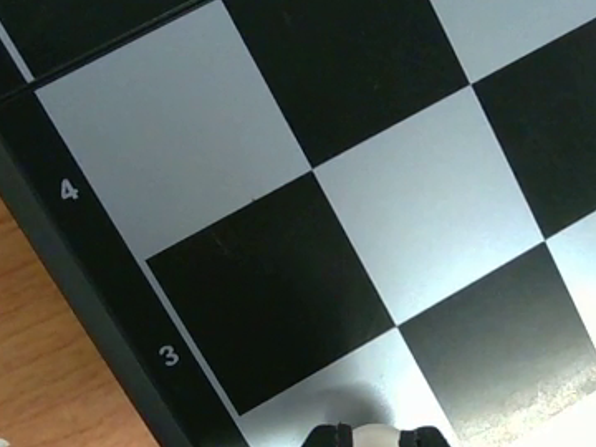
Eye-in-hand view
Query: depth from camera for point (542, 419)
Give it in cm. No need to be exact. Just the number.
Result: 12
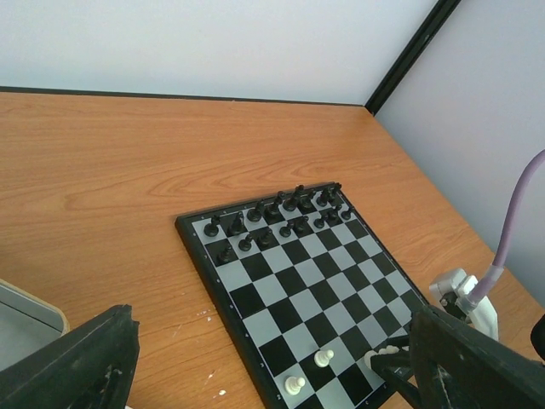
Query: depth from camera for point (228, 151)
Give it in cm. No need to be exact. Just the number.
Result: 53
